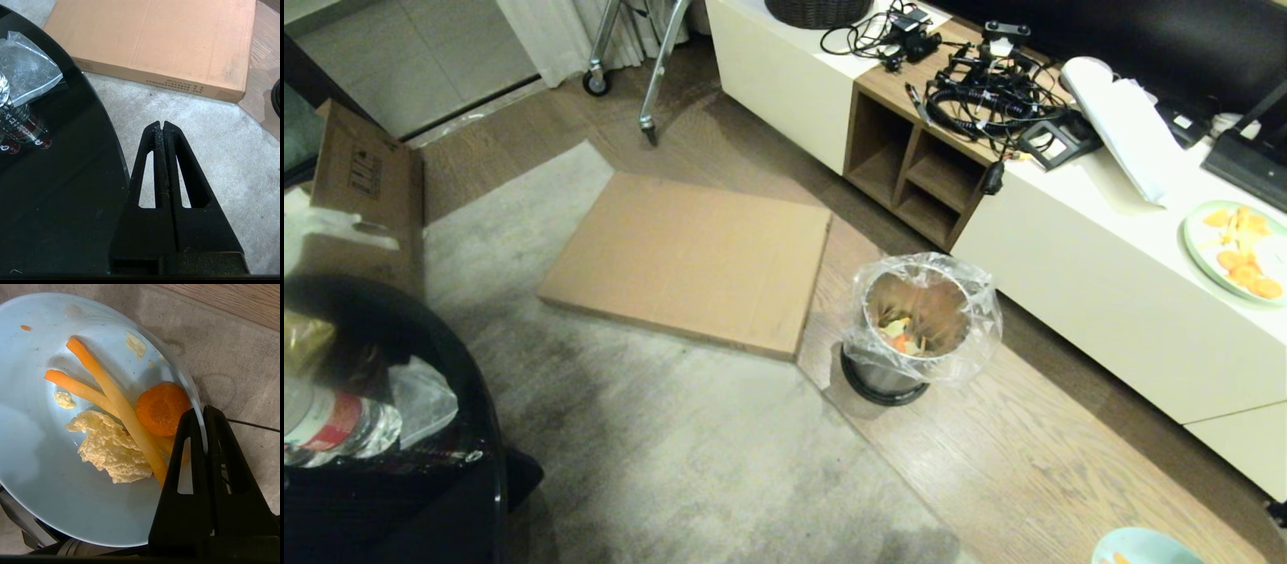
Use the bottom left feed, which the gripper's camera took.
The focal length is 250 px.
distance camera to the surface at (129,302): 0.52 metres.
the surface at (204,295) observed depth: 0.50 metres.
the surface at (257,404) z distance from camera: 0.64 metres.
